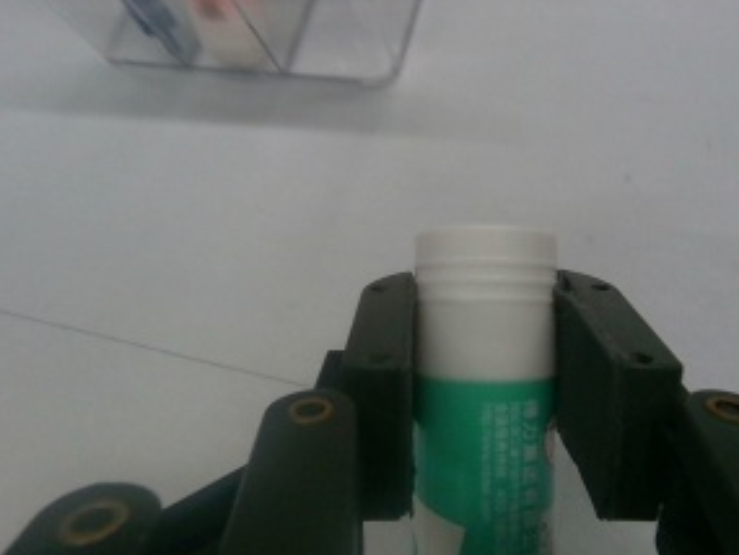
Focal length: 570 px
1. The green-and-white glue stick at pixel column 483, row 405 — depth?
8.2 cm
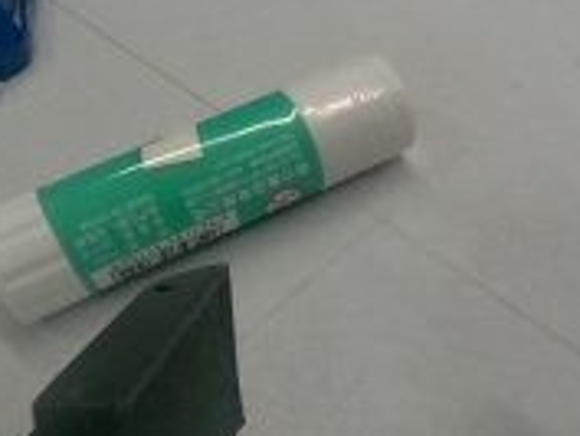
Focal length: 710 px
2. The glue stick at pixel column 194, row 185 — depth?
15.7 cm
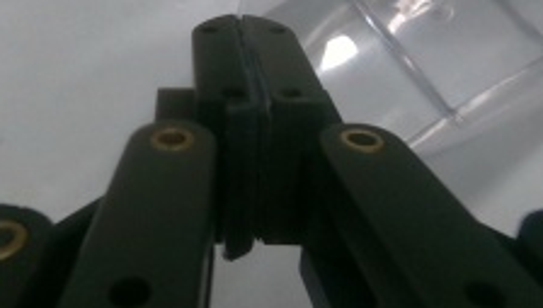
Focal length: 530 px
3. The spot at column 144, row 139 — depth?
8.0 cm
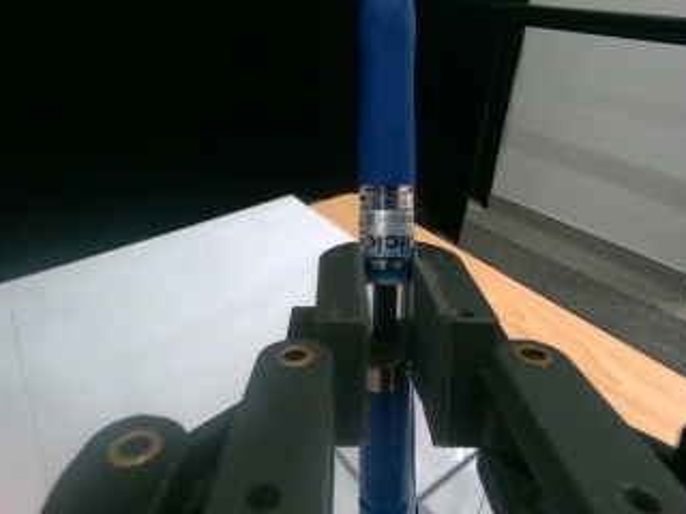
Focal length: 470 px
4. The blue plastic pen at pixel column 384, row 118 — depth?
9.4 cm
